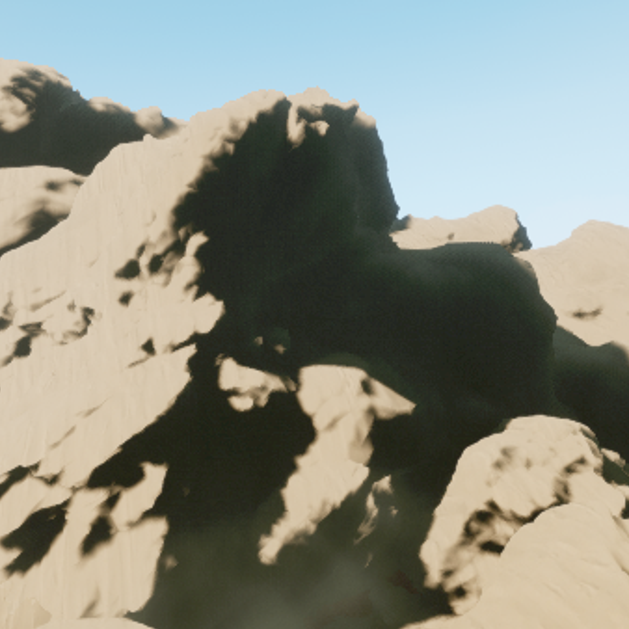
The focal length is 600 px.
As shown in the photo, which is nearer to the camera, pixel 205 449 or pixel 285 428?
pixel 205 449

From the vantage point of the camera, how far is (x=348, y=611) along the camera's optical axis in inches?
1836

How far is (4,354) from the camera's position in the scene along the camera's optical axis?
65051mm

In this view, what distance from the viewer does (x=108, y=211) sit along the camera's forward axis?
64435 millimetres

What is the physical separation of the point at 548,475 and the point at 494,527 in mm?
5463

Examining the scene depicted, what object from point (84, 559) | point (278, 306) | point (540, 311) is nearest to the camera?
point (84, 559)

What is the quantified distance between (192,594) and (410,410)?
20.9 m

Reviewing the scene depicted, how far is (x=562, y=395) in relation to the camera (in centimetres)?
7051

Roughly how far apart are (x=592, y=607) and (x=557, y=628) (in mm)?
1648

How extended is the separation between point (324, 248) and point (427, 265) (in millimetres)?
14600

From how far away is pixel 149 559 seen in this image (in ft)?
134

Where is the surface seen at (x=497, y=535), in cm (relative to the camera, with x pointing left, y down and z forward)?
(-1346, 1586, 4460)

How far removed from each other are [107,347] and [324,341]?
18708 mm

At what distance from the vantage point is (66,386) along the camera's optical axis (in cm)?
5325

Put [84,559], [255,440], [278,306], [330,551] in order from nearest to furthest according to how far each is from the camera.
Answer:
[84,559]
[330,551]
[255,440]
[278,306]

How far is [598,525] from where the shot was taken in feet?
92.9

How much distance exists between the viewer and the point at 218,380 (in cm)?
4722

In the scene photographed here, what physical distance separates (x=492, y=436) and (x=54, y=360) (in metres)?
40.3

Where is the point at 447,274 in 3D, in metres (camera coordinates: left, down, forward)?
(-15.18, -4.70, 66.61)

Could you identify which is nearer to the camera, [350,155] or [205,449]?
[205,449]

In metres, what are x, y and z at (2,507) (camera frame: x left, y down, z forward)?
(21.58, 13.14, 44.73)

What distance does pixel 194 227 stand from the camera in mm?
49540

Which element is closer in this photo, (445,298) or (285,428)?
(285,428)
